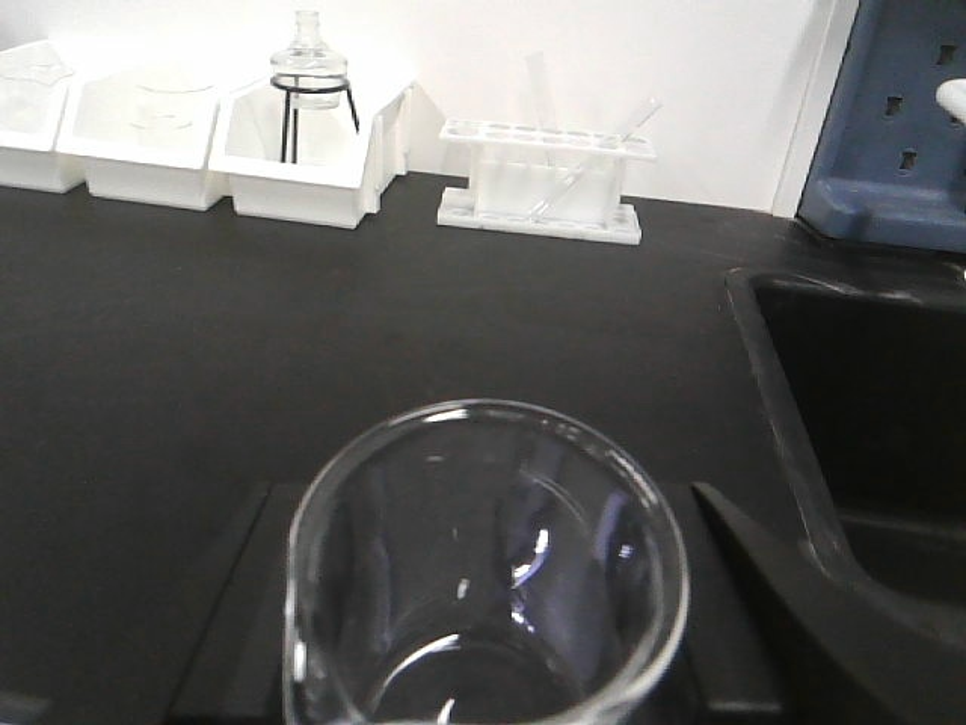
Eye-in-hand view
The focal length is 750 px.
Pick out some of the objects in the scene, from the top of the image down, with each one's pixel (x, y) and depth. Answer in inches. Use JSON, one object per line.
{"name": "clear glass bottle", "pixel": [308, 62], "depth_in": 29.7}
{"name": "black metal tripod stand", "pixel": [289, 85], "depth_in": 29.5}
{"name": "white plastic tray", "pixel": [30, 111], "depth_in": 30.2}
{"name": "white plastic tray", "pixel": [144, 135], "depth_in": 31.6}
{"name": "blue drying rack", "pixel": [889, 163], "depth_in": 33.3}
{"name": "white plastic tray", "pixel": [341, 174], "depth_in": 28.8}
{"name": "white test tube rack", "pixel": [522, 178], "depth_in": 31.5}
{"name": "black sink", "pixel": [864, 387], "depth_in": 30.5}

